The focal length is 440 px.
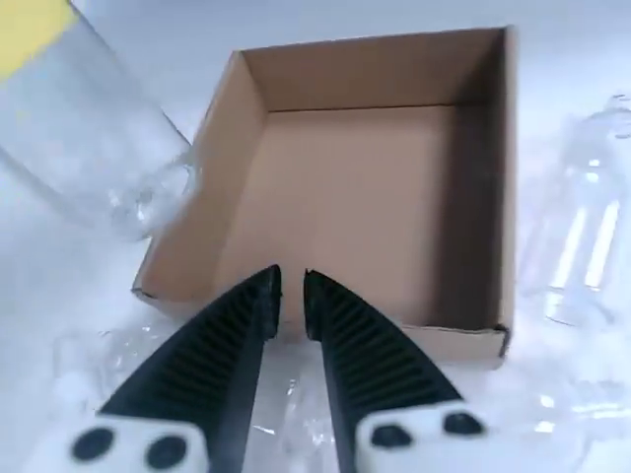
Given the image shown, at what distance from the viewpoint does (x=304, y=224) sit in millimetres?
262

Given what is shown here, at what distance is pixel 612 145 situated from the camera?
237 mm

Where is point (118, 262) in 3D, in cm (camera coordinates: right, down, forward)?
(-13.0, 1.6, 28.2)

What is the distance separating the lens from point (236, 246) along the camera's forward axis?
0.266 m

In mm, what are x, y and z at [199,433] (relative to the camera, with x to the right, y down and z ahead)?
(-21, 33, 75)

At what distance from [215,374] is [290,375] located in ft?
0.413

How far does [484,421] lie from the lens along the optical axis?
0.256 feet

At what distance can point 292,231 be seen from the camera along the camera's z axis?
0.262m

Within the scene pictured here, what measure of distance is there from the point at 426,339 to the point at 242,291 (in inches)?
3.08

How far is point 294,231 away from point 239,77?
0.104 meters

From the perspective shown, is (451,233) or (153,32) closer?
(451,233)

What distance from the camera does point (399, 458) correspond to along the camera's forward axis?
2.78 inches

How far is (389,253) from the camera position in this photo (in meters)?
0.238

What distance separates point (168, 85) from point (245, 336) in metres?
0.330

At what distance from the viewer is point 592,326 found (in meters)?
0.192

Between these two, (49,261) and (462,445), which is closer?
(462,445)

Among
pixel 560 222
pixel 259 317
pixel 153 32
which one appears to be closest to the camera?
pixel 259 317

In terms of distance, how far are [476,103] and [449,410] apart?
0.235 m

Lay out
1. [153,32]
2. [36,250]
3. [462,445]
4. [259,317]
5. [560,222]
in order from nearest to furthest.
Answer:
[462,445] < [259,317] < [560,222] < [36,250] < [153,32]

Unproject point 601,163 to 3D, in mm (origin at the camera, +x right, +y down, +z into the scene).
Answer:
(145, -39, 233)

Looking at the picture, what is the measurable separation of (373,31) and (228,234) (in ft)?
0.658

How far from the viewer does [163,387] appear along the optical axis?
90 mm
